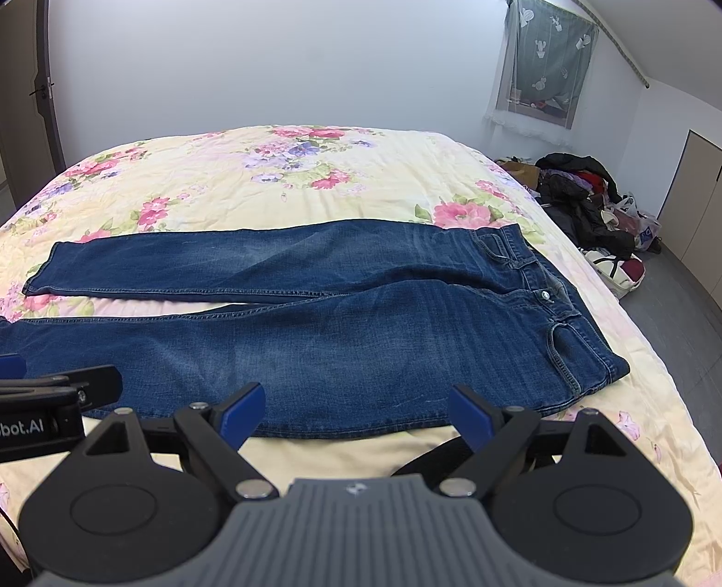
Operator: How far does the camera sit from the surface at column 306, row 132?
(A) 77.0 cm
(B) 52.9 cm
(C) 111.9 cm
Robot: C
Operator: Quick one: depth of the surface at column 220, row 353?
(A) 74.8 cm
(B) 137.2 cm
(C) 40.8 cm
(D) 22.2 cm
Robot: C
Operator: How far away from the viewer does the surface at column 153, row 44 sit?
(A) 70.6 cm
(B) 309.1 cm
(C) 147.7 cm
(D) 646.9 cm
Robot: C
